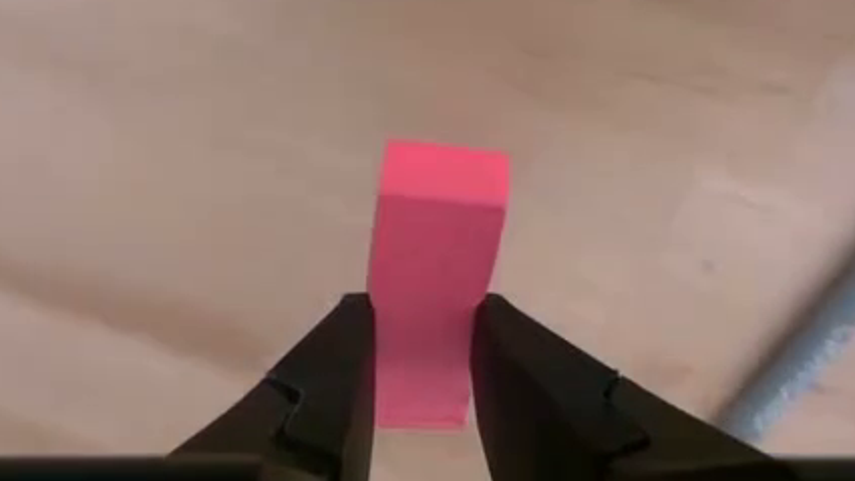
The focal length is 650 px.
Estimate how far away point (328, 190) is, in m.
0.147
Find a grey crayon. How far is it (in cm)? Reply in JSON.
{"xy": [853, 308], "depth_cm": 14.0}
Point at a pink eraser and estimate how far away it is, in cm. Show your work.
Position in the image: (433, 284)
Endpoints: (366, 280), (484, 295)
Apparent size = sqrt((484 - 366)^2 + (295 - 280)^2) = 119 px
Real size ≈ 1.8 cm
Distance = focal length * real size / apparent size = 650 * 1.8 / 119 = 9.8 cm
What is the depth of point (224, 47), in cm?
13.6
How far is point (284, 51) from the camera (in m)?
0.135
